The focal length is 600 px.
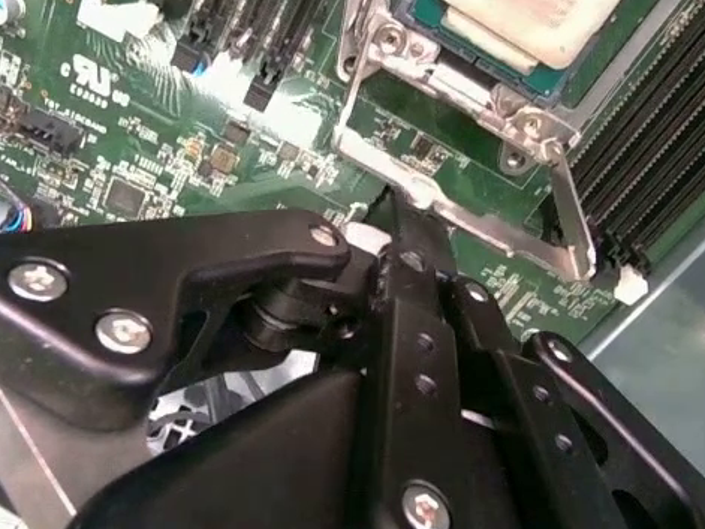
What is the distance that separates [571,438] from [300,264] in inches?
2.05

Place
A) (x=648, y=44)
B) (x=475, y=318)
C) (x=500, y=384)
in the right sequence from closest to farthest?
(x=500, y=384), (x=475, y=318), (x=648, y=44)

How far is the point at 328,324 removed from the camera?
113mm

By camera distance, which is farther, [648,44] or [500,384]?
[648,44]

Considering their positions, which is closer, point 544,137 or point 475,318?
point 475,318

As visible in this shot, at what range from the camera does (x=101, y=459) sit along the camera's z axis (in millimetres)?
66

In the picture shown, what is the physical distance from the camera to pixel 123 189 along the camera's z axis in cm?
19.2

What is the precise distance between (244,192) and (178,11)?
57mm

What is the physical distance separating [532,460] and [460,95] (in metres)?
0.11

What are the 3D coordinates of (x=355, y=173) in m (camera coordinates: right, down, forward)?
(0.001, -0.028, 0.184)

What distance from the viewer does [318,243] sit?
0.365 ft

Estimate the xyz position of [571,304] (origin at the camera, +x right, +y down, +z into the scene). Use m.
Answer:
(0.076, 0.014, 0.205)

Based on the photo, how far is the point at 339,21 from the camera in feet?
0.52

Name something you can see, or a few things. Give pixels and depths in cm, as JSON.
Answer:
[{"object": "long silver lever", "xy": [487, 224], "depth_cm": 18.6}, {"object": "cover", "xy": [466, 84], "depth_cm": 16.2}]

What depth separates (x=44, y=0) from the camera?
0.16 metres

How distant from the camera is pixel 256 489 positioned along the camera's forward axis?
2.50 inches

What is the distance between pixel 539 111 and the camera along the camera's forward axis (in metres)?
0.16

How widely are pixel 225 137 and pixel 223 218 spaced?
0.275 feet
